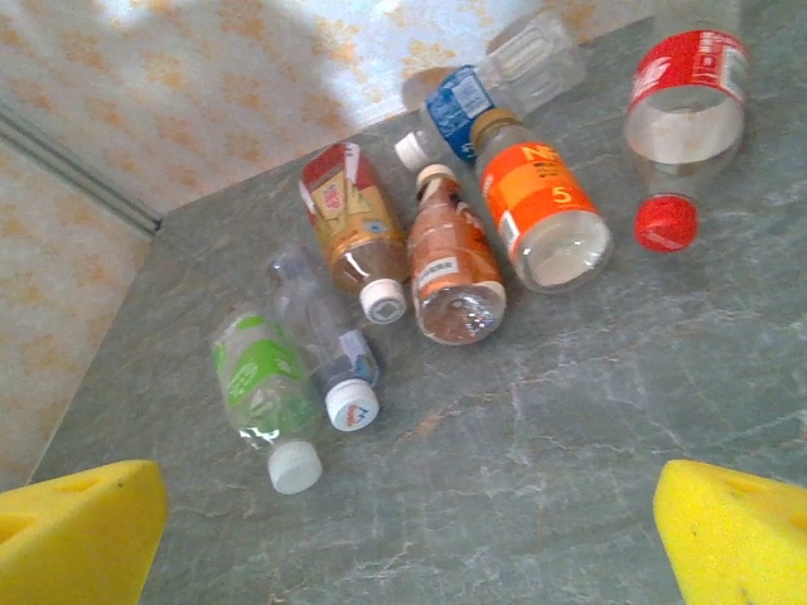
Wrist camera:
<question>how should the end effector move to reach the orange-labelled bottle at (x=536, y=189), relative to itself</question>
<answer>7.5 centimeters to the right / 0.3 centimeters up / 22.1 centimeters forward</answer>
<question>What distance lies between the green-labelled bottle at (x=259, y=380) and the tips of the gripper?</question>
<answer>27.3 centimeters</answer>
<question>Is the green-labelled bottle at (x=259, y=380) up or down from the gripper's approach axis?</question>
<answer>down</answer>
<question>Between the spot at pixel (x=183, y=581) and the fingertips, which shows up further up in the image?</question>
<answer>the fingertips</answer>
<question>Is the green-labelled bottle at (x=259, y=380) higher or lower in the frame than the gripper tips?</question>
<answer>higher</answer>
